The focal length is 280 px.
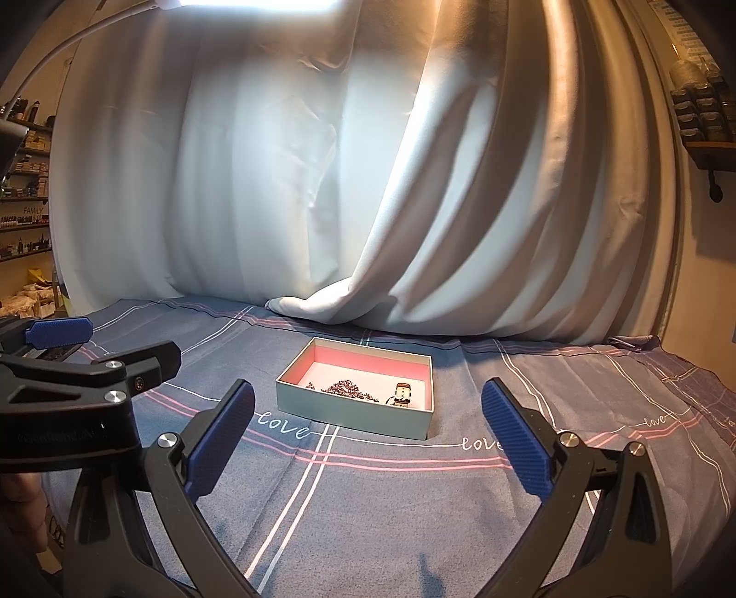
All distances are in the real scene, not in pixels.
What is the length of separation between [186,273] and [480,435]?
78.4 centimetres

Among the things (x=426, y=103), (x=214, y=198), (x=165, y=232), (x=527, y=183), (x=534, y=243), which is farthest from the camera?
(x=165, y=232)

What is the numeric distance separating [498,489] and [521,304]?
1.404 feet

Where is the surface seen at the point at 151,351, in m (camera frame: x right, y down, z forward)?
(-0.094, 0.023, 0.096)

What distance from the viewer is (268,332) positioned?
588mm

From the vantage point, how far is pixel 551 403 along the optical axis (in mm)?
371

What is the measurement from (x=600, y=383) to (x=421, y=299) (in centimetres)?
43.0

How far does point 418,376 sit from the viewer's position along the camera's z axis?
0.46 meters

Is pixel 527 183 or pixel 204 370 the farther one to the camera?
pixel 527 183

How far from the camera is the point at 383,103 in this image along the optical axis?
429 millimetres

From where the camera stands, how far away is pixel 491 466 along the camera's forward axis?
0.863ft

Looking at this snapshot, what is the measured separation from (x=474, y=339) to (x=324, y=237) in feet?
1.37

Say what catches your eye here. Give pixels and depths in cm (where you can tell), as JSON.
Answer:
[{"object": "pale box", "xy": [354, 414], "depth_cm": 32.9}, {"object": "small watch", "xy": [401, 394], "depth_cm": 33.4}, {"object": "blue plaid cloth", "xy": [391, 515], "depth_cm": 20.3}, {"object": "beaded chain", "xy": [343, 388]}]

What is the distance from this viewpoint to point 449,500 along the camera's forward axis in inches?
8.69

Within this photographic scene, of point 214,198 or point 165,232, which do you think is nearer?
point 214,198

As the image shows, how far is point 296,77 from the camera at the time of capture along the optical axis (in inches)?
17.47

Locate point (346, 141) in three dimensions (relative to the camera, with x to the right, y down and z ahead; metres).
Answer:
(-0.039, -0.290, 0.468)

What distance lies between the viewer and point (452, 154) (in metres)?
0.40
